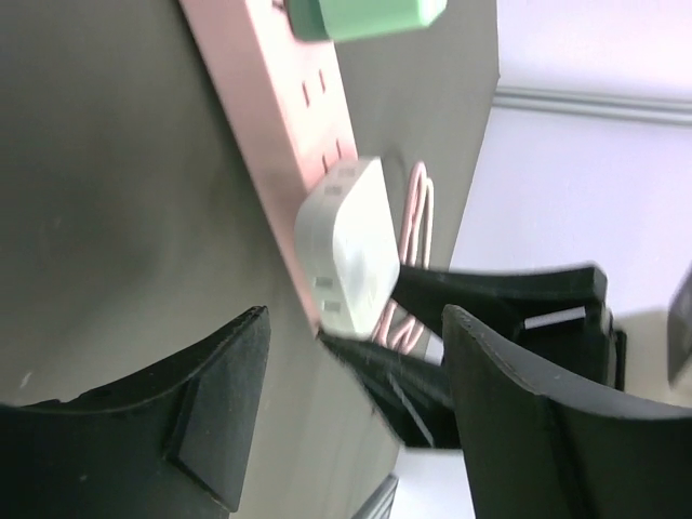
(1) What's the as-the-crow-flies distance from the spot at (x=111, y=36) to the green plug located at (x=362, y=16) in millimeters? Roughly is fine.
Solution: About 72 mm.
(2) depth of the spot at (x=301, y=78)
(Unit: millimeters) Roughly is fine.
Solution: About 142 mm.
(3) Between the spot at (x=163, y=20) and the spot at (x=301, y=78), what's the distance in millimeters? Roughly is fine.
Solution: About 45 mm.
(4) Say the depth of the spot at (x=287, y=25). (Unit: millimeters) Roughly is fine.
Solution: About 131 mm.
(5) Okay, the spot at (x=35, y=82) versus the green plug located at (x=362, y=16): which one's closer to the camera?
Solution: The spot at (x=35, y=82).
(6) The spot at (x=163, y=20) nearer to the lens than the spot at (x=381, y=57)? Write 1 for yes and 0 for no.
Solution: 1
(7) how much farther is the spot at (x=188, y=70) compared to the spot at (x=111, y=36)
(Unit: millimeters) Roughly is fine.
Solution: About 27 mm.
